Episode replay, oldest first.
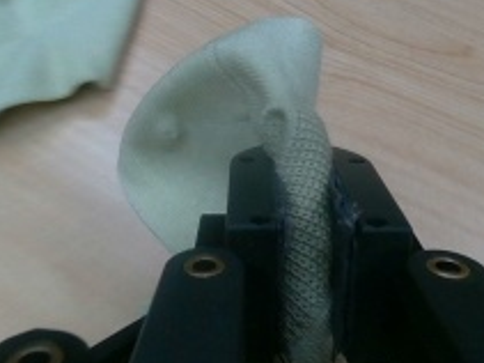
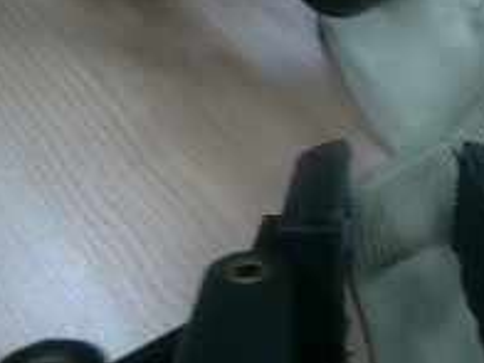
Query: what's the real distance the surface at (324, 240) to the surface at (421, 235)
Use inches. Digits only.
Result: 1.4
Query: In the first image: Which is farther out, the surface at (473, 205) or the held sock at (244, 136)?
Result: surface at (473, 205)
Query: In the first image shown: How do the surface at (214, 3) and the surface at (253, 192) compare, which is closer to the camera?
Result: surface at (253, 192)
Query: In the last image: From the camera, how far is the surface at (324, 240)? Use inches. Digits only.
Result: 2.6
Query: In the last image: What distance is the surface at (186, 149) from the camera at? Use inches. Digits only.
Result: 4.9
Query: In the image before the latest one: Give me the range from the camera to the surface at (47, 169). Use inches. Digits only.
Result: 7.2
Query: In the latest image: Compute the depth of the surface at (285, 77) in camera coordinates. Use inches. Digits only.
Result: 5.0
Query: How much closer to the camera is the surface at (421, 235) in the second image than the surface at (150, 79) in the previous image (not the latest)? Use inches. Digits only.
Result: 4.4
